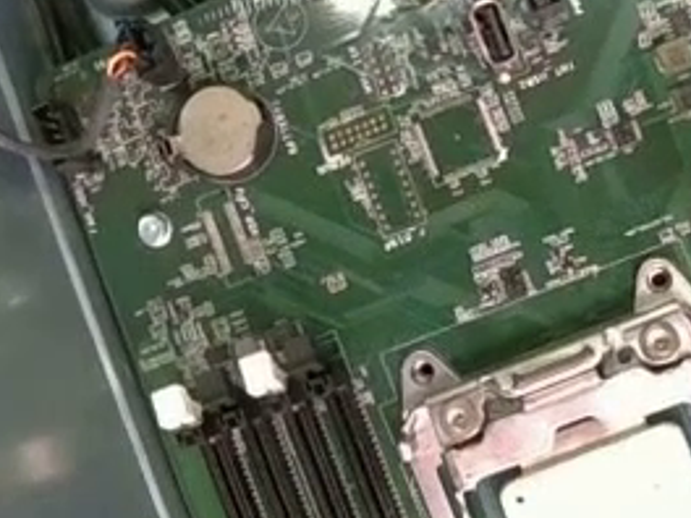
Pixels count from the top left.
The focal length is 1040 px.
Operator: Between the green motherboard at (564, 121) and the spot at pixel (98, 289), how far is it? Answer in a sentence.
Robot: Measured in 3D, the distance from the spot at pixel (98, 289) to the green motherboard at (564, 121) is 114 mm.
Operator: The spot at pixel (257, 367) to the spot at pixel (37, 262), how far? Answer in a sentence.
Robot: The vector from the spot at pixel (257, 367) to the spot at pixel (37, 262) has a length of 53 mm.
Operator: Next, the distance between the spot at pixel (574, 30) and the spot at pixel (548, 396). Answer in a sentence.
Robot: The Euclidean distance from the spot at pixel (574, 30) to the spot at pixel (548, 396) measures 81 mm.
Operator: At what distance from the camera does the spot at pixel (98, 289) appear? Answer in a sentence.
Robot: The spot at pixel (98, 289) lies at roughly 253 mm from the camera.
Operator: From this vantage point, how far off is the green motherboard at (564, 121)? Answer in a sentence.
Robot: The camera is separated from the green motherboard at (564, 121) by 227 mm.
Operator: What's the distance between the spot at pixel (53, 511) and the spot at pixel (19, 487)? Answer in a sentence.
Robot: The 3D distance between the spot at pixel (53, 511) and the spot at pixel (19, 487) comes to 10 mm.
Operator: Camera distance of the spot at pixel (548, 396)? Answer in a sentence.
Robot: The distance between the lens and the spot at pixel (548, 396) is 222 mm.
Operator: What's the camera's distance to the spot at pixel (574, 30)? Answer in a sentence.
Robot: The distance from the camera to the spot at pixel (574, 30) comes out to 226 mm.
